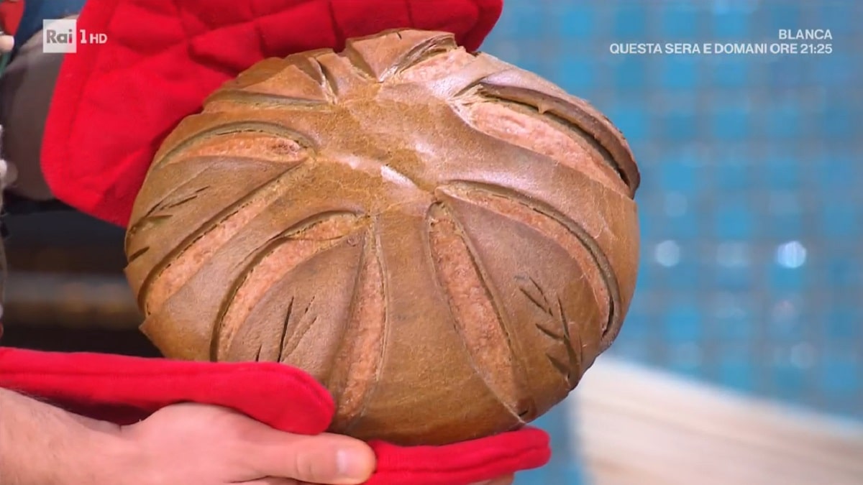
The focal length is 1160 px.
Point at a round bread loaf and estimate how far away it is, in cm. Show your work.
Pixel: (392, 234)
Endpoints: (133, 213), (637, 258)
Apparent size = sqrt((637 - 133)^2 + (258 - 213)^2) = 506 px
Real size: about 27.0 cm
Depth = focal length * real size / apparent size = 1160 * 27.0 / 506 = 61.9 cm
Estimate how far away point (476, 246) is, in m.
0.608
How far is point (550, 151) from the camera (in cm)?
63.7
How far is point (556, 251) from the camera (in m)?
0.618
